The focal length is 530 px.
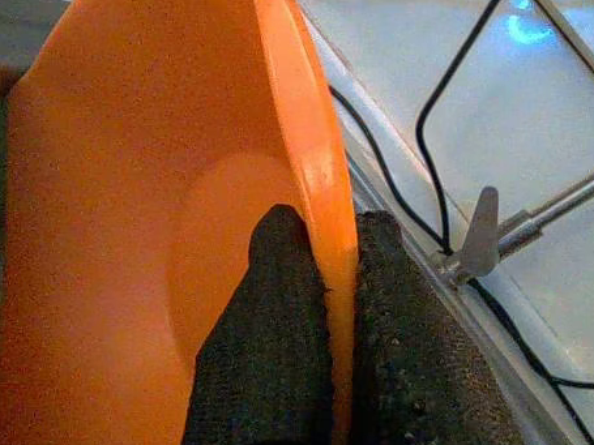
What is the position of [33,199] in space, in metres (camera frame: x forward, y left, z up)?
(0.202, 0.103, 0.009)

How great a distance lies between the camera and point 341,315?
0.246ft

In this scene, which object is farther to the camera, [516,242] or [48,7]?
[516,242]

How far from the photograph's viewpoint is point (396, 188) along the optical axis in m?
0.480

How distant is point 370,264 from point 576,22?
43.2 centimetres

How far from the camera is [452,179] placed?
1.595 feet

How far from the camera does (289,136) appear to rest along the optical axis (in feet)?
0.272

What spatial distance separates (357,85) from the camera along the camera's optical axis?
0.491m

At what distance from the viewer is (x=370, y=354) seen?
0.067m

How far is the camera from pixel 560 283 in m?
0.485

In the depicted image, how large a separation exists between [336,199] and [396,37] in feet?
1.417

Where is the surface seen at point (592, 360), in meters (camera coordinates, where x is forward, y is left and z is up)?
(0.492, -0.273, -0.128)

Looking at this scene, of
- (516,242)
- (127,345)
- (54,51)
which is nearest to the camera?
(54,51)

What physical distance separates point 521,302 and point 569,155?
0.142 meters

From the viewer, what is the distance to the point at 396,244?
3.19 inches

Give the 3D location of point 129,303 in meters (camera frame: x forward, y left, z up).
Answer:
(0.202, 0.064, -0.031)

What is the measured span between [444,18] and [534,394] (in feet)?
1.110

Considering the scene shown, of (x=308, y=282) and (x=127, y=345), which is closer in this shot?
(x=308, y=282)

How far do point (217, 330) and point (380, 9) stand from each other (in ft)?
1.499

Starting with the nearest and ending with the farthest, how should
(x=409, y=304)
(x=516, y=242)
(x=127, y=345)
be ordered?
(x=409, y=304), (x=127, y=345), (x=516, y=242)

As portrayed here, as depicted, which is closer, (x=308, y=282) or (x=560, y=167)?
(x=308, y=282)

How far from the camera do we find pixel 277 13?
0.294ft
